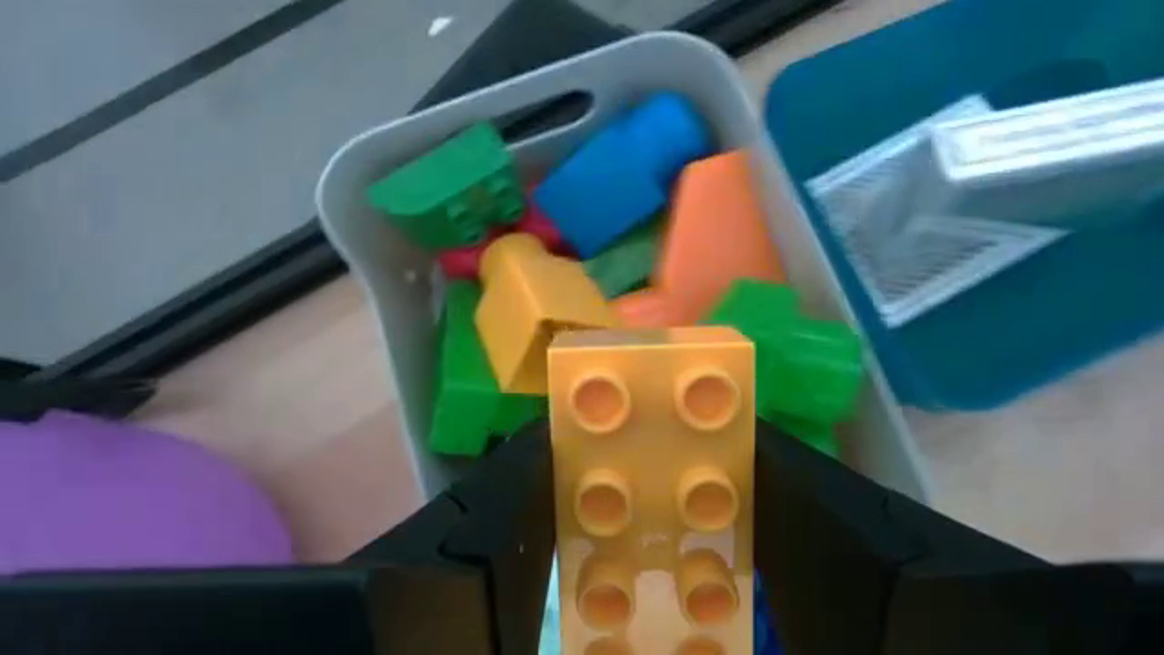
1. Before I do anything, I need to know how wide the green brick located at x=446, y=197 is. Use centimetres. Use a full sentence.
A grasp on the green brick located at x=446, y=197 requires a jaw opening of about 4.4 centimetres.
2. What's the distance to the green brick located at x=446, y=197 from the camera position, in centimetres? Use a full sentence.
The camera sees the green brick located at x=446, y=197 at a depth of 18.9 centimetres.
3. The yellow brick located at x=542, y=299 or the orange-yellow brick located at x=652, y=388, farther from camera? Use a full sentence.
Of the two, the yellow brick located at x=542, y=299 and the orange-yellow brick located at x=652, y=388, the farther is the yellow brick.
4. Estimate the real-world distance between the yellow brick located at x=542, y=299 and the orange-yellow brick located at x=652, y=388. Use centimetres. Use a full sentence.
The distance from the yellow brick located at x=542, y=299 to the orange-yellow brick located at x=652, y=388 is 9.4 centimetres.
